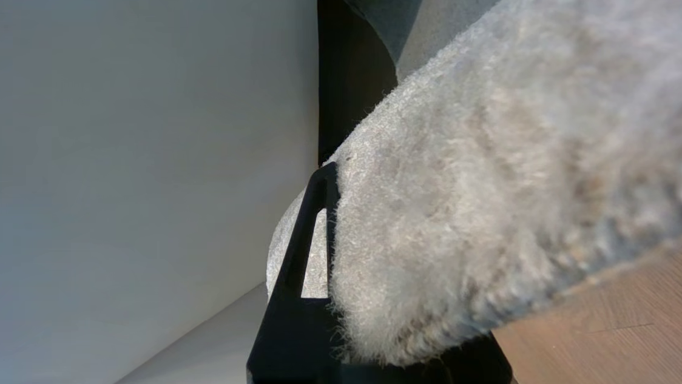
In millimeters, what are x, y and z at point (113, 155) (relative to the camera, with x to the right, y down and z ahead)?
(-161, -26, 268)

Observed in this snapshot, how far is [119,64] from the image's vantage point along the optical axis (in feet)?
0.706

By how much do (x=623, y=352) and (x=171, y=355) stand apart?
68.1 cm

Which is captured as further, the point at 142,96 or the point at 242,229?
the point at 242,229

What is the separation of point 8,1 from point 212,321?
2.158 ft

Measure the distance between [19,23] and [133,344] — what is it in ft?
1.939

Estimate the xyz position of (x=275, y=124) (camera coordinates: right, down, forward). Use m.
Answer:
(-0.061, -0.062, 0.357)

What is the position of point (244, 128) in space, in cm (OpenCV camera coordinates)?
(-8.4, -5.5, 33.6)

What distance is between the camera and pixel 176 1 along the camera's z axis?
0.206 meters

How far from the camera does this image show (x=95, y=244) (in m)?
0.341

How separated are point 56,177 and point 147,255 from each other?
0.179m

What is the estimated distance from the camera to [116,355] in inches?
24.11

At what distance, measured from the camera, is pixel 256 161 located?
39.2 cm

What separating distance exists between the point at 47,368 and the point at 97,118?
1.465 feet

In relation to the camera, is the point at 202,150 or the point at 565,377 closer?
the point at 202,150

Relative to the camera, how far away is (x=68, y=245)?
318mm

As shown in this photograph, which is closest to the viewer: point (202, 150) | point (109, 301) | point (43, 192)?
point (43, 192)

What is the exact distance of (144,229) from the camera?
36.8 cm

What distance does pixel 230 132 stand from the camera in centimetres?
32.7

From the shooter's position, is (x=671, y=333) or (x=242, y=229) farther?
(x=242, y=229)

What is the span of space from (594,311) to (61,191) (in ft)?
1.718

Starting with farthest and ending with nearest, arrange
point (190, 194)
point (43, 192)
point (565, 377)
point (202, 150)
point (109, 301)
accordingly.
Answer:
1. point (565, 377)
2. point (109, 301)
3. point (190, 194)
4. point (202, 150)
5. point (43, 192)

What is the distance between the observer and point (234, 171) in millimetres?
381
